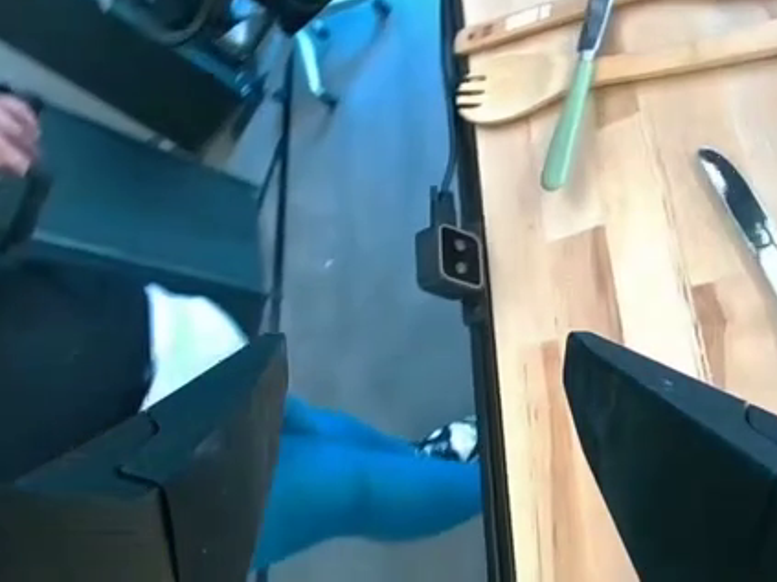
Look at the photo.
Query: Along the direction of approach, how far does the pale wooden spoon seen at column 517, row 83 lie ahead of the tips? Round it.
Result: 40 centimeters
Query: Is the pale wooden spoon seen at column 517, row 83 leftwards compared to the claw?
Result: nope
